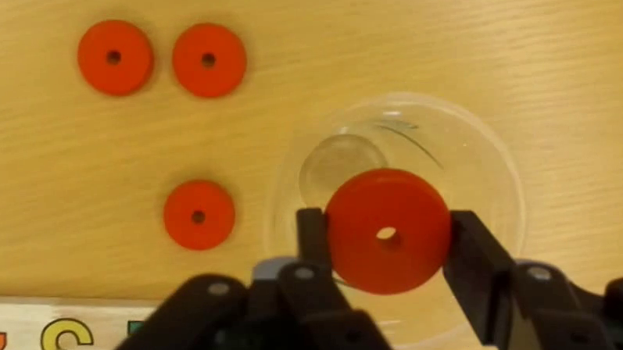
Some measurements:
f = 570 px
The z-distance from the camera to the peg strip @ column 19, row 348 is 29.4 centimetres.
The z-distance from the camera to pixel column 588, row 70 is 30.9 centimetres.
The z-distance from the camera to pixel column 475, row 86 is 30.4 centimetres.
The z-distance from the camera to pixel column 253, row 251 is 30.8 centimetres.
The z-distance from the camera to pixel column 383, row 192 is 16.6 centimetres.
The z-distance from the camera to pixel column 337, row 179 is 29.9 centimetres.
